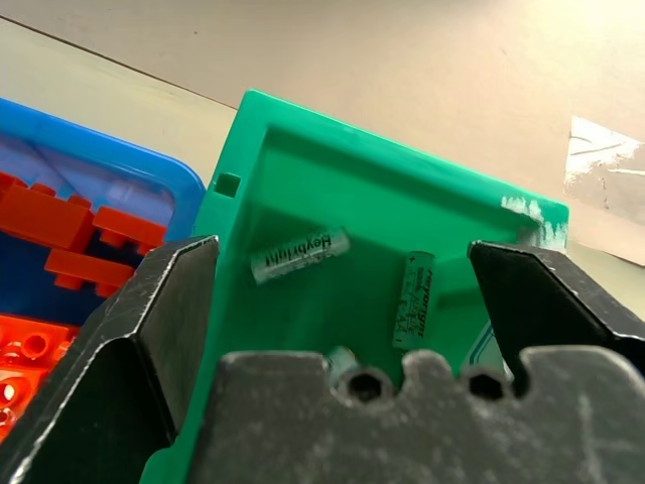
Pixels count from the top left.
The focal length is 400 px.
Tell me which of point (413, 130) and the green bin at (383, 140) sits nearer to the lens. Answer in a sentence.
Depth-wise, of point (413, 130) and the green bin at (383, 140), the nearer is the green bin at (383, 140).

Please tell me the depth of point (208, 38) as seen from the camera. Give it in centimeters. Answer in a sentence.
In this image, the depth of point (208, 38) is roughly 22.1 cm.

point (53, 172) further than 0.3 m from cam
nope

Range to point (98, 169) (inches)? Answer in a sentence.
The camera is separated from point (98, 169) by 6.1 in.

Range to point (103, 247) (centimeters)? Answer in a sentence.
Looking through the camera, point (103, 247) is about 16.9 cm away.

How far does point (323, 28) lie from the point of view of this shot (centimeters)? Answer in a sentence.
From the lens, point (323, 28) is about 24.1 cm away.

